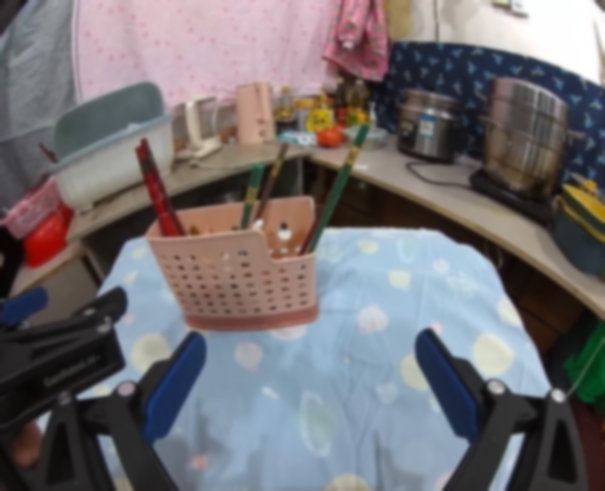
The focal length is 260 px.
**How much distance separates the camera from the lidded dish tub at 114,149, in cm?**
51.4

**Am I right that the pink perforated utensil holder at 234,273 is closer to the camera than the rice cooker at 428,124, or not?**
Yes.

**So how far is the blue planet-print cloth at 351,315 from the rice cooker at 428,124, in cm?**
75.2

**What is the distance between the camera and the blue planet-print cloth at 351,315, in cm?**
32.4

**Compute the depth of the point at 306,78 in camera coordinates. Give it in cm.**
108.5

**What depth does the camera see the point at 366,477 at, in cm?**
15.9

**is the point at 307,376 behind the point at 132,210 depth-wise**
No.

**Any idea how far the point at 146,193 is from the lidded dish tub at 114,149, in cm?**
16.4

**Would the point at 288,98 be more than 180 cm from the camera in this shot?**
No.

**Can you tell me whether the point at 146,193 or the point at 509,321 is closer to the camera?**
point at 509,321

